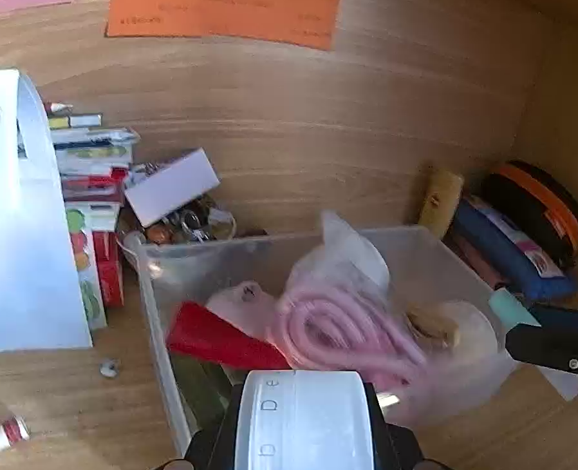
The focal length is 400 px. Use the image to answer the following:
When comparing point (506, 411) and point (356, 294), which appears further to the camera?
point (506, 411)

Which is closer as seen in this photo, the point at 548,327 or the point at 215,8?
the point at 548,327

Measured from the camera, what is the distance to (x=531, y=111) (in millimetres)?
469

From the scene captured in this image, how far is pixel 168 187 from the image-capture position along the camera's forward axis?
0.992ft

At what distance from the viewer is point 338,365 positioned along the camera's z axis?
227 millimetres

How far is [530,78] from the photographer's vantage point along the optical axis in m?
0.454

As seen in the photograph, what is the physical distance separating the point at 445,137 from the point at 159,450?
1.508ft

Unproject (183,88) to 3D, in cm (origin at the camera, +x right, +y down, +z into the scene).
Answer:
(-9.5, -13.5, 33.4)

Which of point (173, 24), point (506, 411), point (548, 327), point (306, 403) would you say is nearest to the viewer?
point (306, 403)

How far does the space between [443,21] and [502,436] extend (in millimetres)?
421

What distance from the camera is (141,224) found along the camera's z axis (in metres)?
0.302

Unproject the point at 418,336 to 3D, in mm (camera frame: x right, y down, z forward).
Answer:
(81, 62, 230)

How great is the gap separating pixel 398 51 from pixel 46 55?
0.342 metres

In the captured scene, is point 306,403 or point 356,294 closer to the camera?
point 306,403

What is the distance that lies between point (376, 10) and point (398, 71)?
0.247 ft

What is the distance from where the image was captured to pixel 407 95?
0.418 meters

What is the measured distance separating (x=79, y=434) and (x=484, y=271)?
44.6 cm

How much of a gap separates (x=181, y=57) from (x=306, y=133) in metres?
0.150

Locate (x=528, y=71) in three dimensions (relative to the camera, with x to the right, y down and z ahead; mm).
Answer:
(326, -243, 447)

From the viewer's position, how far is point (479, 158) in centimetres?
50.3

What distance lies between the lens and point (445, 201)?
0.452m

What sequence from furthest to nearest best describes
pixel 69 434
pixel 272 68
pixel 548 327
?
1. pixel 272 68
2. pixel 69 434
3. pixel 548 327

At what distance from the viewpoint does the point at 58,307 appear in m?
0.247
